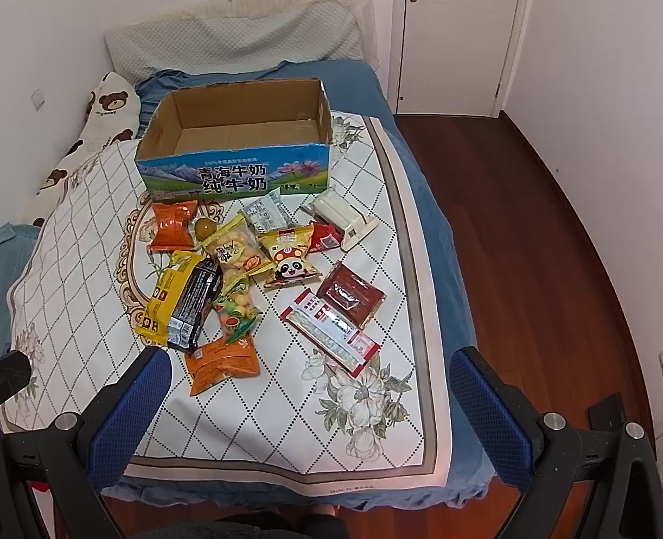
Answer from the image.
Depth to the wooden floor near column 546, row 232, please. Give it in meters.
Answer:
1.56 metres.
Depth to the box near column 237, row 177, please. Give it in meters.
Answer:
0.55 metres.
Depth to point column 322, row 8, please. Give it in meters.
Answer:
1.40 metres.
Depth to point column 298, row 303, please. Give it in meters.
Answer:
0.46 metres.
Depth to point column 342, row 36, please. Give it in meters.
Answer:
1.53 metres.
